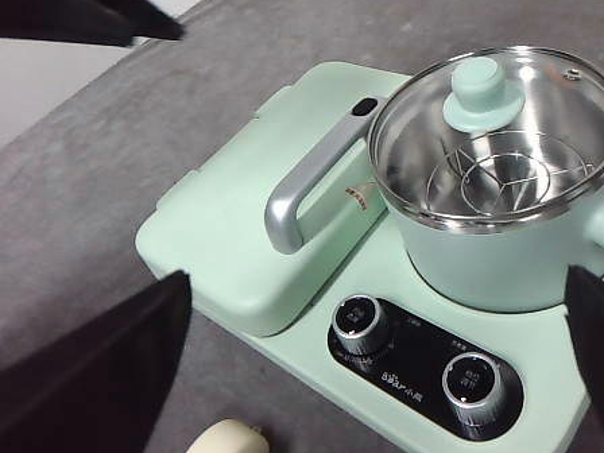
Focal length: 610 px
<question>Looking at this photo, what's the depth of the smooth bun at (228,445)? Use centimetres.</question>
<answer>38.4</answer>
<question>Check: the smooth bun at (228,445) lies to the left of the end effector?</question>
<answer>Yes.</answer>
